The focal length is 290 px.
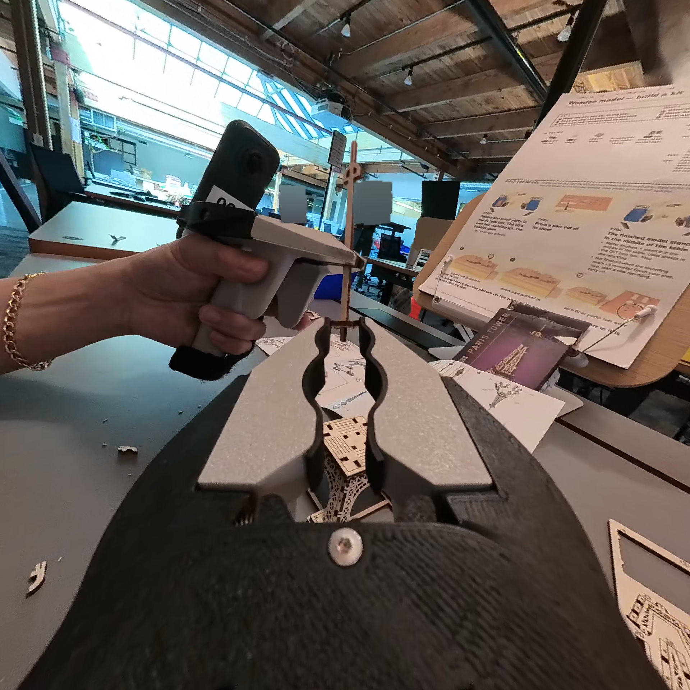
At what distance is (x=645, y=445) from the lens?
0.39m

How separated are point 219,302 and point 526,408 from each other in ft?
0.93

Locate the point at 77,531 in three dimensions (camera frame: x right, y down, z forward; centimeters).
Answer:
(-13.6, 9.5, 14.7)

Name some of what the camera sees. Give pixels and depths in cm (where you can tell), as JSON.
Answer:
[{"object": "instruction board", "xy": [597, 224], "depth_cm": 38.2}, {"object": "spire", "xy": [350, 209]}, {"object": "small square wooden collar", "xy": [341, 323], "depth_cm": 14.5}, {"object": "kit box", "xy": [519, 347], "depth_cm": 33.5}]

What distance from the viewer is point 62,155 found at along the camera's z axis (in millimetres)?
2500

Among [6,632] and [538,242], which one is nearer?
[6,632]

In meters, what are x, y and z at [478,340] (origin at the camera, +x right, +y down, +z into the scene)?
(0.168, -0.006, 0.363)

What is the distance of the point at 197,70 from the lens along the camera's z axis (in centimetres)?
471.3

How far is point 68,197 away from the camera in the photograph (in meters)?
2.36

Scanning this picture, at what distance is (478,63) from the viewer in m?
4.02

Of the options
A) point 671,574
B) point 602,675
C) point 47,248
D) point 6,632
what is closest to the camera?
point 602,675

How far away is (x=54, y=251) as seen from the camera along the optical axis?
0.58 m

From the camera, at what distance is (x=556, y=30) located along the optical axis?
319.1 centimetres

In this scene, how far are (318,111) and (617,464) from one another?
19.828 ft

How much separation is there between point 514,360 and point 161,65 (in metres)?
6.88

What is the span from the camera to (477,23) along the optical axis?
9.922 ft

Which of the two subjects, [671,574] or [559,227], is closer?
[671,574]

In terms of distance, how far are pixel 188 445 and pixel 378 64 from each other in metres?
5.75
